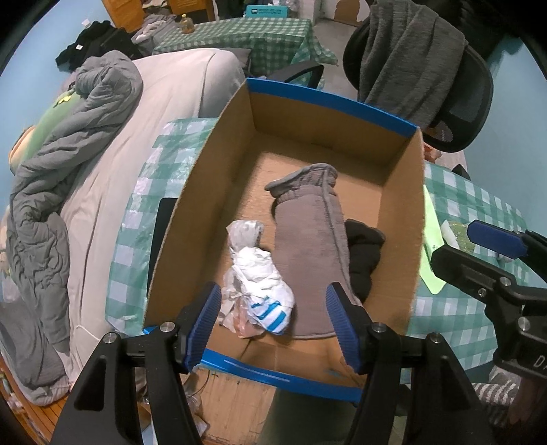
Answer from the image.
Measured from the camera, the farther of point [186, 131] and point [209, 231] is point [186, 131].
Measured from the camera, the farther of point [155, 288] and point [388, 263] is point [388, 263].
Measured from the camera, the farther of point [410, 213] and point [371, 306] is point [371, 306].
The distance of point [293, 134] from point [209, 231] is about 18.7 centimetres.
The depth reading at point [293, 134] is 29.4 centimetres.
